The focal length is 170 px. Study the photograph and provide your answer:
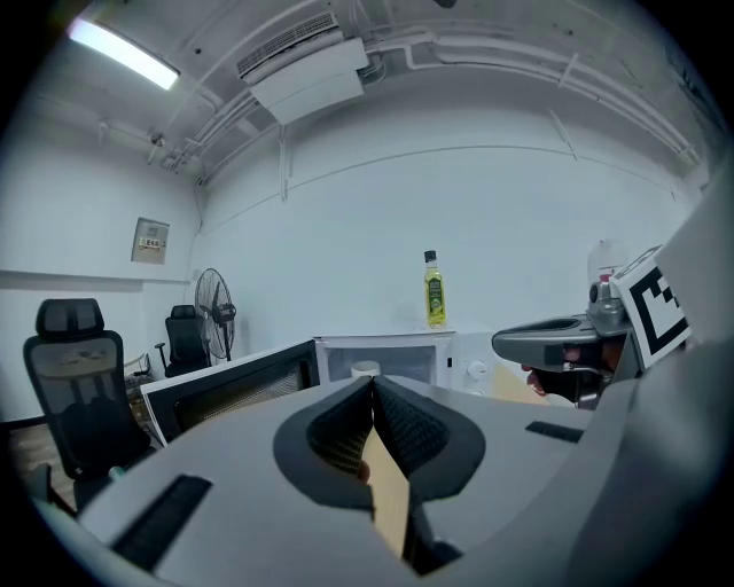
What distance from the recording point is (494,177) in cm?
90.3

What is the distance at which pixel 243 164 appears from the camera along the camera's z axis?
1.59 metres

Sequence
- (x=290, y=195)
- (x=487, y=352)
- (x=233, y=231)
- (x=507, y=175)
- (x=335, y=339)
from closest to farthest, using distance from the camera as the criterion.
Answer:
(x=487, y=352) < (x=335, y=339) < (x=507, y=175) < (x=290, y=195) < (x=233, y=231)

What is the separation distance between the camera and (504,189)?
2.907 ft

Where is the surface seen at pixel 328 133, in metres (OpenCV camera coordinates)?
(-0.376, -1.528, 1.290)

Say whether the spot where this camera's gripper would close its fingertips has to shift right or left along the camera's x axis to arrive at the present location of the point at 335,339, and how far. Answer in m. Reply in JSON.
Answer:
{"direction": "left", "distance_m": 0.088}

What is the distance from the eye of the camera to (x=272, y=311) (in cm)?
138.3

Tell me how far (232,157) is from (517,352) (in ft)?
10.03

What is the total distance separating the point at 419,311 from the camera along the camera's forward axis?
1044 millimetres

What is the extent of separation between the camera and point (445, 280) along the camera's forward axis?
1.00 m

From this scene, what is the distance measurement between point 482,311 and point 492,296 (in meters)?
0.11

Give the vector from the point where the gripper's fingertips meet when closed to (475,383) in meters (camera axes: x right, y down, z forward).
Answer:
(0.223, 0.143, 0.203)

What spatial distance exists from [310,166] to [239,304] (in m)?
1.49

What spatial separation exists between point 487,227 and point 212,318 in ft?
7.18

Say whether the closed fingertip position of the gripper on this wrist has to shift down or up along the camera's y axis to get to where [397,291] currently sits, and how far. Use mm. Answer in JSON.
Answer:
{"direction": "up", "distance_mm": 59}

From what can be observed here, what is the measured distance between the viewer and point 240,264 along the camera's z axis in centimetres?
152.4

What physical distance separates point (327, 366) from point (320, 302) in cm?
85.5

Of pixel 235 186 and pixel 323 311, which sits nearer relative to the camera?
pixel 323 311

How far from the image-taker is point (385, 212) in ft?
3.66

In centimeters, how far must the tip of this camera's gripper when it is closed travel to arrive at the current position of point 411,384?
2.6

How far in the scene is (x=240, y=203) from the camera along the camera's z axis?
1.56 meters

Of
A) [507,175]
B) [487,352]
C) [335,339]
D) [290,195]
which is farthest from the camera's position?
[290,195]

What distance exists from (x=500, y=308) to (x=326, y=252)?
4.015 ft

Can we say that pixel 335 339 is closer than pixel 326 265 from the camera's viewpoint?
Yes

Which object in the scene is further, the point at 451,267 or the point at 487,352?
the point at 451,267

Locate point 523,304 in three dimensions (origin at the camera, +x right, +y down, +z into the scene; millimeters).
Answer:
(954, 72, 851)

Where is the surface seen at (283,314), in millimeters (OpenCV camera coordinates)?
(-695, 182, 1345)
